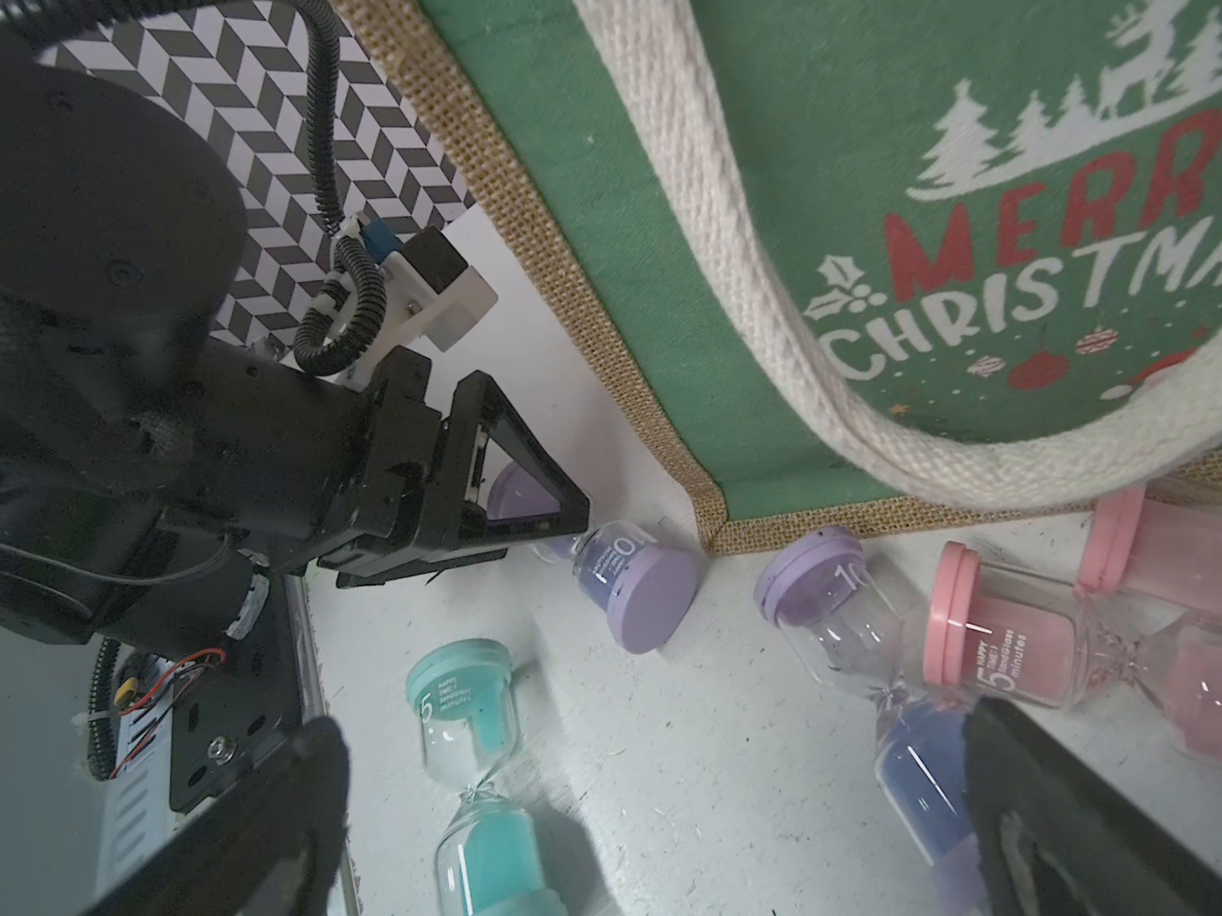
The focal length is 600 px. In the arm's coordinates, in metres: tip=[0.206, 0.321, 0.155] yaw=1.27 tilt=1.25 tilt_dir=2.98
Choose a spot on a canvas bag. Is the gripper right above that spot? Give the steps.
Canvas bag: pixel (1041, 99)
Where the gripper would land: (788, 887)
Offset right in the image ≈ 0.094 m
Offset up in the image ≈ 0.092 m
Image right, in the arm's axes = (cos(yaw), sin(yaw)) = (cos(1.27), sin(1.27)) = (0.296, 0.955)
Image up, in the arm's axes = (-sin(yaw), cos(yaw)) = (-0.955, 0.296)
Move = offset right × image right + offset up × image up = 0.094 × (0.296, 0.955) + 0.092 × (-0.955, 0.296) = (-0.060, 0.117) m
Target = tip + move = (0.206, 0.321) + (-0.060, 0.117) = (0.146, 0.438) m
Length of the move = √((-0.060)² + 0.117²) = 0.131 m
Lined up (within 0.02 m)? 0.131 ≥ 0.02, so no
